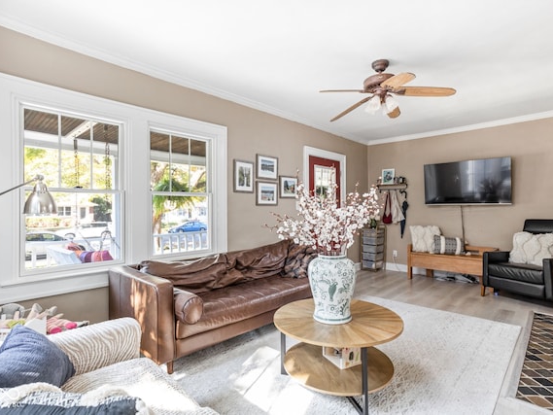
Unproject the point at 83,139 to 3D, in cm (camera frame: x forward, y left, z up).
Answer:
(283, 174, 61)

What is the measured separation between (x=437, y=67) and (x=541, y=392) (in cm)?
281

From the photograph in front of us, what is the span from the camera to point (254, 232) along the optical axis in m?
4.16

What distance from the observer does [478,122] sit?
16.0ft

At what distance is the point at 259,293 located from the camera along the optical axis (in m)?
2.97

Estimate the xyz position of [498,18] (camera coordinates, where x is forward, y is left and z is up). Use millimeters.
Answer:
(2159, -1627, 1384)

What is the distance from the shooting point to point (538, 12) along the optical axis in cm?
206

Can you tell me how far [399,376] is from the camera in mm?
2211

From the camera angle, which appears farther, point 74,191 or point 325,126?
point 325,126

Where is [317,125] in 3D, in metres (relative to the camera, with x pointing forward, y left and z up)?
(5.12, -0.70, 1.38)

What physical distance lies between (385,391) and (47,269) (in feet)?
9.09

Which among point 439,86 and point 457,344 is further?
point 439,86

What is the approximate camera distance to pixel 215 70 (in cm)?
315

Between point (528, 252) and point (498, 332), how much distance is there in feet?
5.89

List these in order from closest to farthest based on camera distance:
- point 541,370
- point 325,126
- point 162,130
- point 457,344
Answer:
point 541,370 → point 457,344 → point 162,130 → point 325,126

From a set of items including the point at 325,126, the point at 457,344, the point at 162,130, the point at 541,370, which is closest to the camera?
the point at 541,370

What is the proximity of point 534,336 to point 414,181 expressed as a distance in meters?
3.37

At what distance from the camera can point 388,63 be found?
2.84 m

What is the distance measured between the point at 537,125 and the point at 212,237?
5002 millimetres

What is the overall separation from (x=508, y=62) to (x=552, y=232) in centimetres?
261

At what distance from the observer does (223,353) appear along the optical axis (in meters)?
2.66

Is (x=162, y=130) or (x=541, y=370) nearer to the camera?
(x=541, y=370)

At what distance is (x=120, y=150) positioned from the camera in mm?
2982
